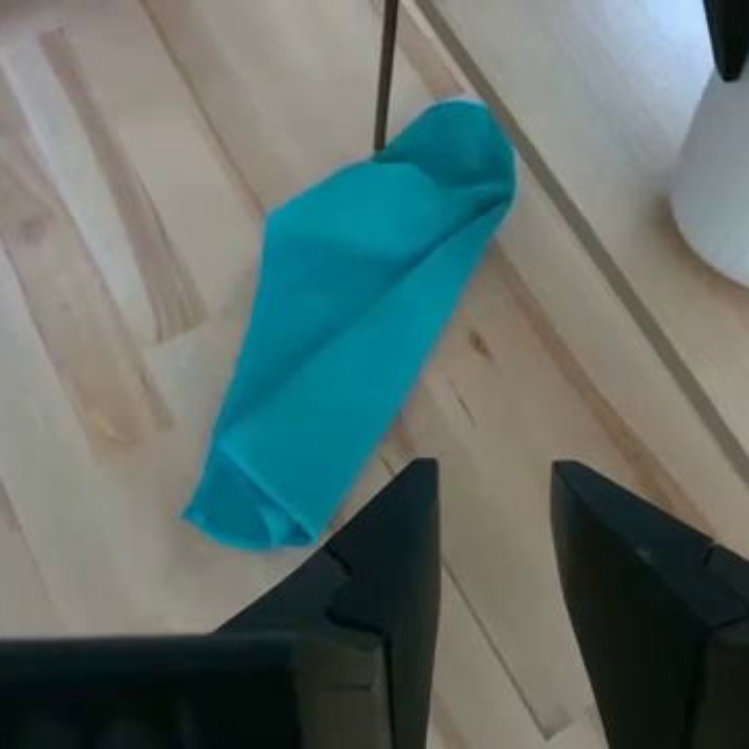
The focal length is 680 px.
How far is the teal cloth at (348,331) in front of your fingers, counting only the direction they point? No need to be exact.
27 centimetres
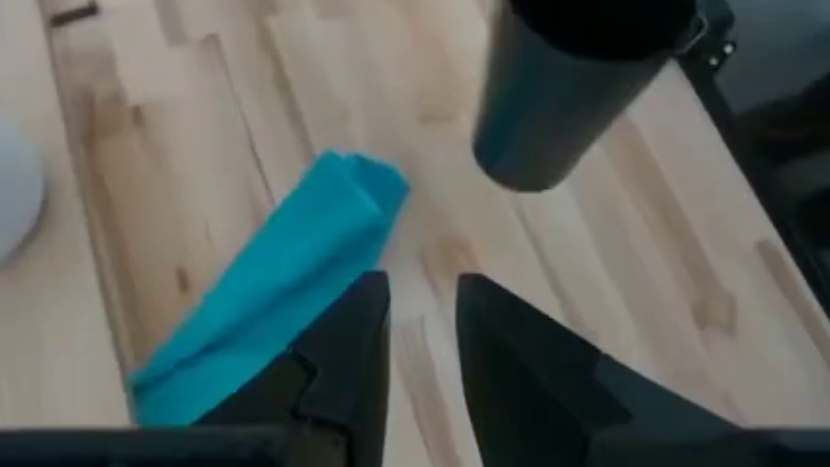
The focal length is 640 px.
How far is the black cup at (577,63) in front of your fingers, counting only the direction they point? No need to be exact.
14 centimetres
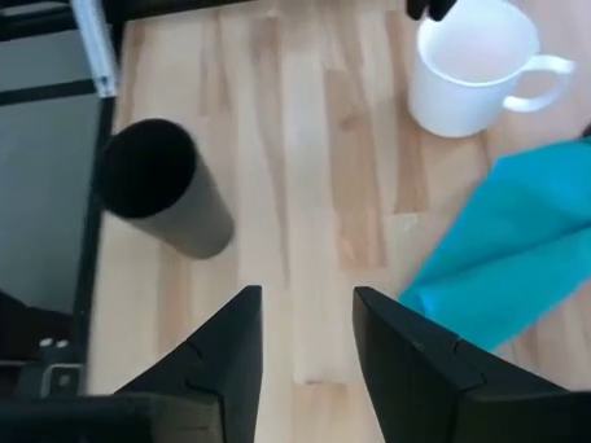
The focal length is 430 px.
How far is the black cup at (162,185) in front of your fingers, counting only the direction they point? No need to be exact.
24 centimetres
